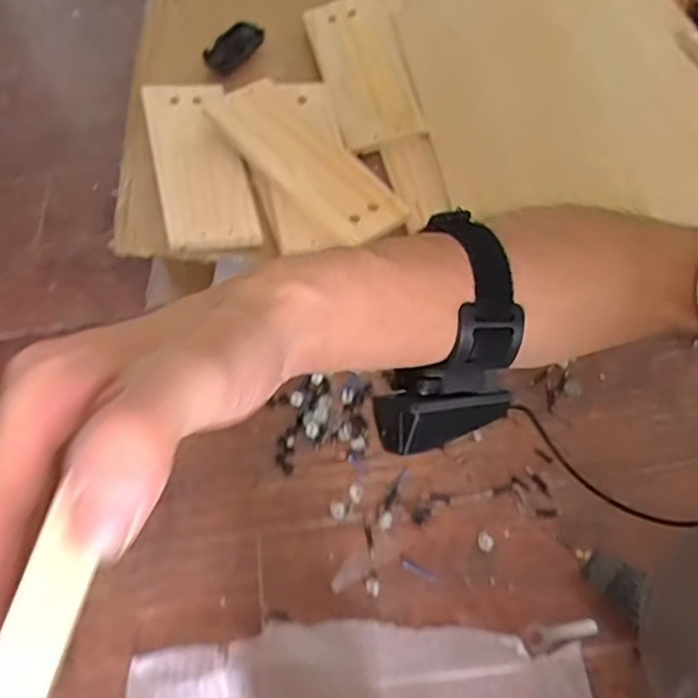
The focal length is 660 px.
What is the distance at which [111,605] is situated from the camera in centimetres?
66.5

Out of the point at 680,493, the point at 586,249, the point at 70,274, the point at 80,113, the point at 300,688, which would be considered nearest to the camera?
the point at 586,249

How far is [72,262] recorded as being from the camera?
92.9 centimetres

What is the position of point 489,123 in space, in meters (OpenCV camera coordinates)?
(0.207, -0.332, 0.969)

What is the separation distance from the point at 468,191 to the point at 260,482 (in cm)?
64.3

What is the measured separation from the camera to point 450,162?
1087mm

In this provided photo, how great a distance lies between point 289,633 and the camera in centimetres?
62.4

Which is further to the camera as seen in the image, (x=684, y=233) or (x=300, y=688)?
(x=300, y=688)

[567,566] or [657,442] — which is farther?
[657,442]

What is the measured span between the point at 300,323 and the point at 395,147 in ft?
2.20

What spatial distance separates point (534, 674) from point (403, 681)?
0.12m

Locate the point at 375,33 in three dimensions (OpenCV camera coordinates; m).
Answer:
(0.039, -0.463, 0.966)

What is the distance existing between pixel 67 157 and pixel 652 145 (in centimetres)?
84.1

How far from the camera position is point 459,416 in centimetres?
32.4

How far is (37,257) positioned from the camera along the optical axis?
0.95 meters

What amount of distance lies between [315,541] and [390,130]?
0.53 m

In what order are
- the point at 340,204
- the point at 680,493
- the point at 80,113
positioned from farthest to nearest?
the point at 80,113, the point at 340,204, the point at 680,493

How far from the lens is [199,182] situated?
0.82m

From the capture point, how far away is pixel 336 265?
25.8 centimetres

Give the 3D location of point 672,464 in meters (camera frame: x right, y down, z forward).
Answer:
(0.348, 0.124, 0.708)

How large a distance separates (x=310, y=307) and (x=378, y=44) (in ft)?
2.73

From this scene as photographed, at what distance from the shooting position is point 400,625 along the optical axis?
24.72 inches

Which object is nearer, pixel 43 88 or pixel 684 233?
pixel 684 233
